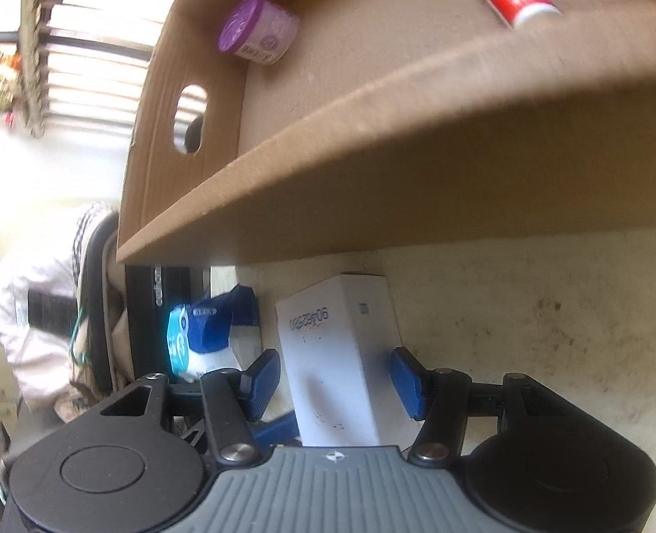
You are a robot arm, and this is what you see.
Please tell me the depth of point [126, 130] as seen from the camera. 120.6 cm
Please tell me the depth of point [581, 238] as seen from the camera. 10.6 cm
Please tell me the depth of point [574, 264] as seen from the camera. 10.8 cm
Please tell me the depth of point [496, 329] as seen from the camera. 13.3 cm
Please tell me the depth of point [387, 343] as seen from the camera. 16.0 cm
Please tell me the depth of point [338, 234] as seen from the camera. 12.9 cm
